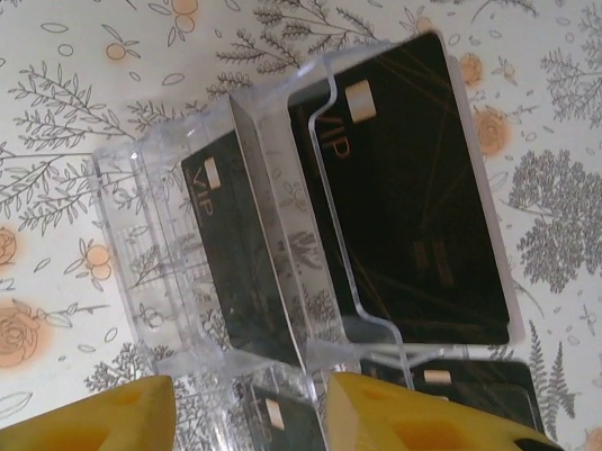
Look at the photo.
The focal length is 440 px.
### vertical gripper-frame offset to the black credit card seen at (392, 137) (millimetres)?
up 40 mm

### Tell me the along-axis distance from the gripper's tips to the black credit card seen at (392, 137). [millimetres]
63 mm

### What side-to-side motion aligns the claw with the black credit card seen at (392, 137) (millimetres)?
right 44 mm

